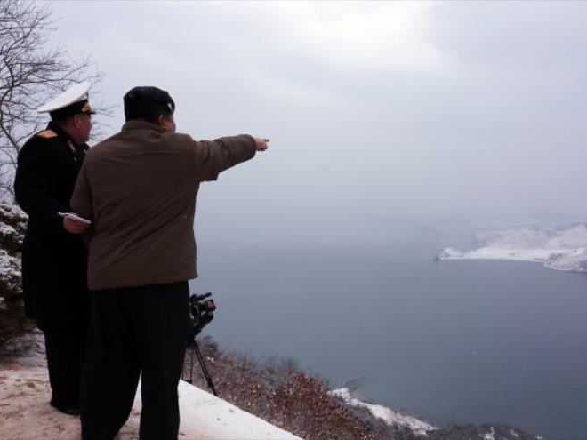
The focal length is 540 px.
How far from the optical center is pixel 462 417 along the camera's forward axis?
52.4 m

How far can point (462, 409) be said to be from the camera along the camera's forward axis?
55835mm

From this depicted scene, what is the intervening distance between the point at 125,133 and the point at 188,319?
0.85 m

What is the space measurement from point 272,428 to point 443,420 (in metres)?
51.9

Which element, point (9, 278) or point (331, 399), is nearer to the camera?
point (9, 278)

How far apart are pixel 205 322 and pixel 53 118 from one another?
1.93 meters

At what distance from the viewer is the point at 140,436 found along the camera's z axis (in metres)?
2.35

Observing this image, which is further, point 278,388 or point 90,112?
point 278,388

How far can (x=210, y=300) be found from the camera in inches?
162

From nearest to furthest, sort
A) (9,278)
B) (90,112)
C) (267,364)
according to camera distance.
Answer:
(90,112) < (9,278) < (267,364)

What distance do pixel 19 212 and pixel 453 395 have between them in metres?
61.4

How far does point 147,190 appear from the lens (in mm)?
2160

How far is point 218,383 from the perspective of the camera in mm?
8932

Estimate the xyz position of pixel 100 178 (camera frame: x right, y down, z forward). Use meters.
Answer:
(-0.78, -0.17, 2.22)

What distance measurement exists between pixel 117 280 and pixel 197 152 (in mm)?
605

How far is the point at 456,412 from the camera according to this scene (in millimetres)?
54533

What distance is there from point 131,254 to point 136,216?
154mm

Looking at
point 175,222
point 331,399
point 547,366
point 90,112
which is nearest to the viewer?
point 175,222

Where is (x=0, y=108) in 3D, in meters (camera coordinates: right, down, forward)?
(-6.61, -2.53, 12.41)

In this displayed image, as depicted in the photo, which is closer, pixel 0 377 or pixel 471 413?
pixel 0 377

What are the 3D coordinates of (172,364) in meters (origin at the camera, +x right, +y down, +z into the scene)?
(-0.51, 0.61, 2.28)

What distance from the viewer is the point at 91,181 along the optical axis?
2.26 meters

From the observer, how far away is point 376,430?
17.5 meters
